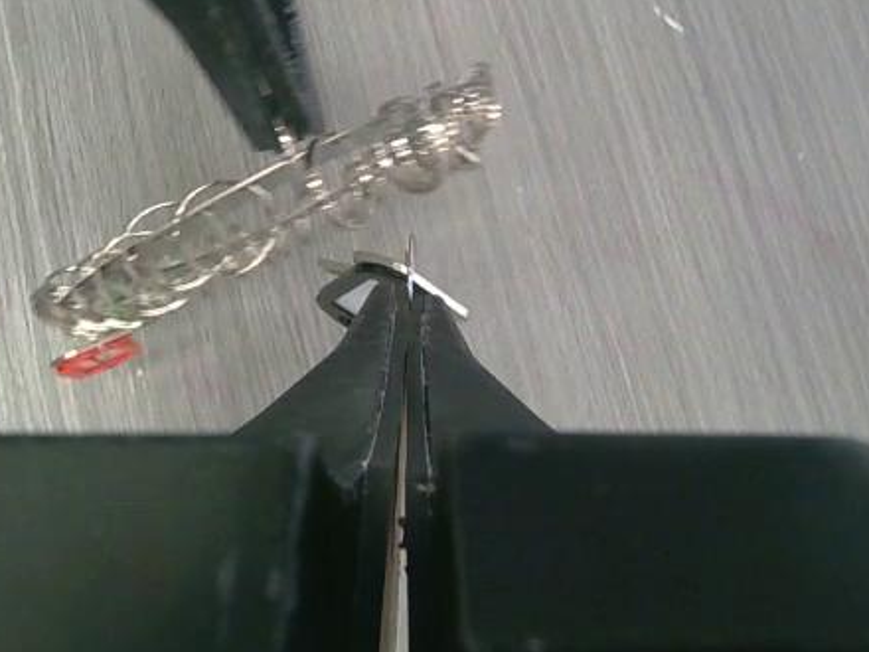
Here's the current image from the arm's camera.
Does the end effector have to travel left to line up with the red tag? Yes.
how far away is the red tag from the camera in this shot Approximately 31.3 cm.
